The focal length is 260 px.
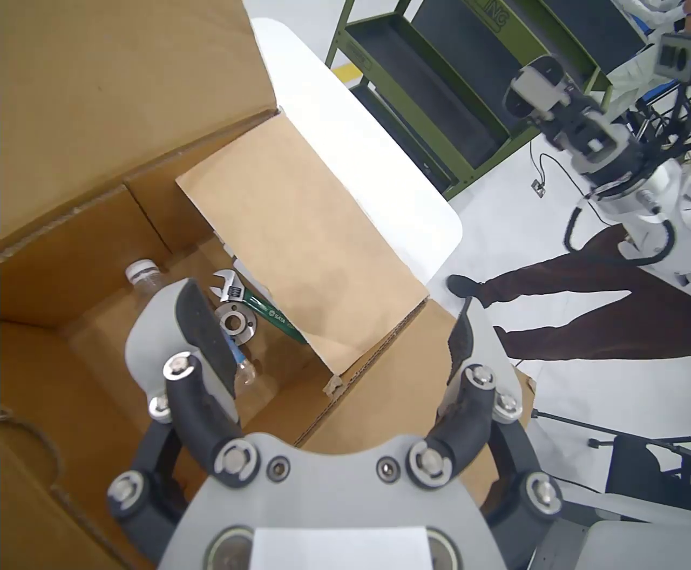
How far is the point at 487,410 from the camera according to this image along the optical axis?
0.07 meters

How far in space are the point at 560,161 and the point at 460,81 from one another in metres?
1.73

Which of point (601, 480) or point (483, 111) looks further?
point (601, 480)

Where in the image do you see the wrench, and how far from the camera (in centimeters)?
(254, 304), 32.3 centimeters

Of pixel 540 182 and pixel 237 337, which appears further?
pixel 540 182

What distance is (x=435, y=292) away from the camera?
1.27m

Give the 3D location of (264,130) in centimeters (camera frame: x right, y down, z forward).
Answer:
(-6.9, -15.2, 24.3)

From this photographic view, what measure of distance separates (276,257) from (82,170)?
0.15 m

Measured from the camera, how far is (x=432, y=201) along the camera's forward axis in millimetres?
514

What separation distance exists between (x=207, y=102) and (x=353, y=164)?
30.3 cm

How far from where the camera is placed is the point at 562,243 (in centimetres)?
169.0

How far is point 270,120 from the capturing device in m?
0.24

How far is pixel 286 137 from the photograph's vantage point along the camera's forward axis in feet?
0.81

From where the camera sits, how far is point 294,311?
0.23 metres

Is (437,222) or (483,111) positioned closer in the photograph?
(437,222)

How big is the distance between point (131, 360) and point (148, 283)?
8.73 inches

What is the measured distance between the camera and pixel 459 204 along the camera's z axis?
1437mm

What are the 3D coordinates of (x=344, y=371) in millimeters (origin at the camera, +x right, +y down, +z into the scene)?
(7, 74, 230)
